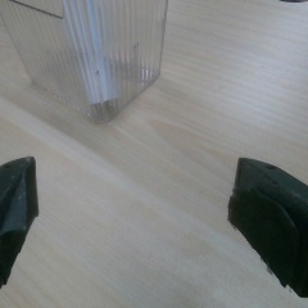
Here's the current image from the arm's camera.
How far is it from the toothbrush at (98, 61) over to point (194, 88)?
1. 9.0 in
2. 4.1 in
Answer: 2.
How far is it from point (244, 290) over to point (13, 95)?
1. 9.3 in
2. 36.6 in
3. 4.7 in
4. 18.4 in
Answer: 1.
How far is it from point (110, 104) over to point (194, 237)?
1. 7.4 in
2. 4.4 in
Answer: 2.
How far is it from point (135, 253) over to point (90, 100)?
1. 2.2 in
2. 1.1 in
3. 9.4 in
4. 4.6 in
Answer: 4.
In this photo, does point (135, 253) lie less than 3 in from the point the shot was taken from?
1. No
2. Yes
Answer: 1.
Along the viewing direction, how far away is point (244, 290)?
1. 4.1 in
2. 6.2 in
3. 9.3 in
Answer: 2.
